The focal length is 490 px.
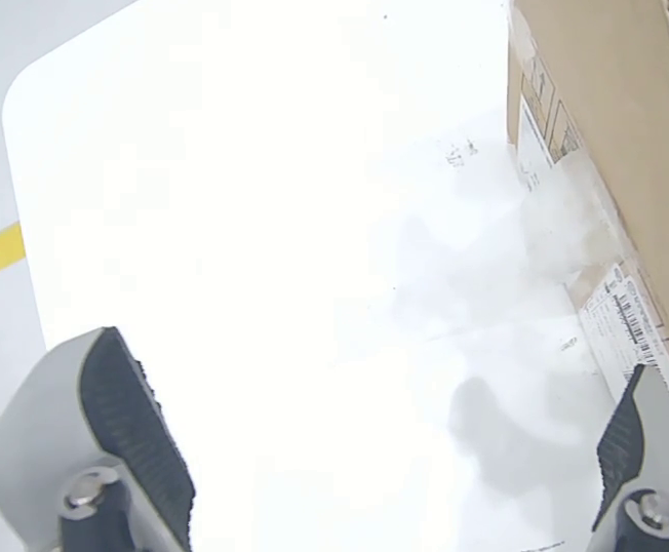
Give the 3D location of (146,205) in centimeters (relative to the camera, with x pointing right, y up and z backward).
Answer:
(-16.7, 6.1, -46.4)

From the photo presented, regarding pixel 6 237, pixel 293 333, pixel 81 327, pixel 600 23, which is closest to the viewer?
pixel 600 23

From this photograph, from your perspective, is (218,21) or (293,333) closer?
(293,333)

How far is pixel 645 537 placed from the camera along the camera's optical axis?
7.0 cm

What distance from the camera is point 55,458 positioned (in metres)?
0.088

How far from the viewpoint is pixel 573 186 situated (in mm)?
209

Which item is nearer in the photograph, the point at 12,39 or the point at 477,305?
the point at 477,305

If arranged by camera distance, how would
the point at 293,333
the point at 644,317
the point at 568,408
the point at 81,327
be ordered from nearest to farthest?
1. the point at 644,317
2. the point at 568,408
3. the point at 293,333
4. the point at 81,327

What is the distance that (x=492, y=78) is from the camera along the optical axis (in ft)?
1.284

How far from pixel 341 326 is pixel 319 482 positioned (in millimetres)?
122

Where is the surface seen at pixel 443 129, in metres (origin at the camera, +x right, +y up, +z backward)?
(0.086, 0.114, -0.395)

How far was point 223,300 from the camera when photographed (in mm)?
422

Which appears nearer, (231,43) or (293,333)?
(293,333)

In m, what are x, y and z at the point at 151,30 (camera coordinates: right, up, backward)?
(-0.171, 0.229, -0.501)

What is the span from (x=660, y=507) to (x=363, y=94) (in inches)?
15.54

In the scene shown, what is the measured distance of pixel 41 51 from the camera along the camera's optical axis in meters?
1.425

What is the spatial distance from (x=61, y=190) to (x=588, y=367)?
1.612 feet

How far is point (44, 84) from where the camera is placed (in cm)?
53.0

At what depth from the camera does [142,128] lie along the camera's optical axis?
1.582 feet

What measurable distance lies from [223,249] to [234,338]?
7.6 centimetres

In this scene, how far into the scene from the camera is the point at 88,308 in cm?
46.0

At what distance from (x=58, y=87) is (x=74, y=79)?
0.019m

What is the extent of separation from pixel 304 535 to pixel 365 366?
14.0cm
